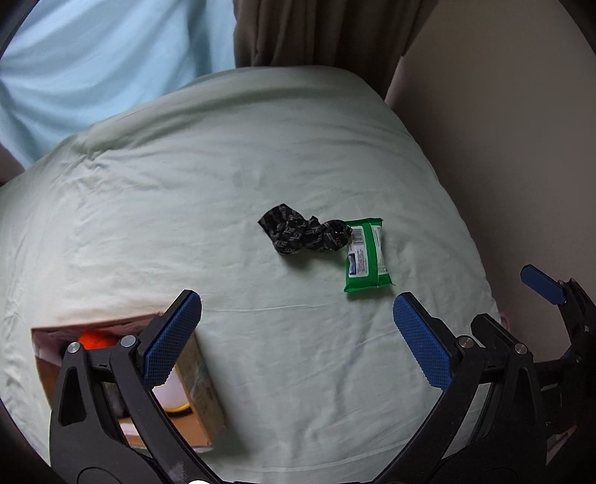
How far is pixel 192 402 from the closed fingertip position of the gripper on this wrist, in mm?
184

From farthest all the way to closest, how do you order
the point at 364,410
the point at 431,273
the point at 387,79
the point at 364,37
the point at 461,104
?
the point at 387,79, the point at 364,37, the point at 461,104, the point at 431,273, the point at 364,410

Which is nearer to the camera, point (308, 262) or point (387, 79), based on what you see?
point (308, 262)

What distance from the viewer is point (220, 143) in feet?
1.365

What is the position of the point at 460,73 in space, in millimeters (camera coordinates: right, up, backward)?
(425, 412, -376)

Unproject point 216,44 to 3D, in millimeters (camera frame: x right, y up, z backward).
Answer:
(-277, 629, -551)

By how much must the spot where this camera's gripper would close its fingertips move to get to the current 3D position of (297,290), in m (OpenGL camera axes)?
(-0.001, -0.051, -0.192)

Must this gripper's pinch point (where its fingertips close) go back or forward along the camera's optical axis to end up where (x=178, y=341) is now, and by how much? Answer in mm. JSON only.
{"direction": "back", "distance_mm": 46}

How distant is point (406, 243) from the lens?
0.361 meters

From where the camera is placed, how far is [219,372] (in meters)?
0.261

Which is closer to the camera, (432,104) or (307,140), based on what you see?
(307,140)

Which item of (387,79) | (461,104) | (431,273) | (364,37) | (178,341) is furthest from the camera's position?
(387,79)

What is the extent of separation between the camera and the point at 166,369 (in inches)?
2.78

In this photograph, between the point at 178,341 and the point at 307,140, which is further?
the point at 307,140

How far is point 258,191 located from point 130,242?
248 millimetres

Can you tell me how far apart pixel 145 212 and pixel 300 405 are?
0.403 m

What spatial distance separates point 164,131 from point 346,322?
1.700 feet

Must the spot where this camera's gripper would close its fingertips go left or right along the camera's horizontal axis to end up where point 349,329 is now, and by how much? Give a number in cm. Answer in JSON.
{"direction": "right", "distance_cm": 7.4}

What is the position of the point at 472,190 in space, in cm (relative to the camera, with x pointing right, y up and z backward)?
(47.1, 10.9, -48.3)

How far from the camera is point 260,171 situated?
398mm

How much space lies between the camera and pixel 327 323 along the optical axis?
0.999 feet

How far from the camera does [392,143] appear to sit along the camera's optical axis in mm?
453

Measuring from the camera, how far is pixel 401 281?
0.333 meters

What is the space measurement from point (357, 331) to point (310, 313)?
74 millimetres

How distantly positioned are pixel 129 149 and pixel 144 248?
26.3cm

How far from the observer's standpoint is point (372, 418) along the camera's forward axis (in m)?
0.240

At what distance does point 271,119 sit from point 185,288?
37.1cm
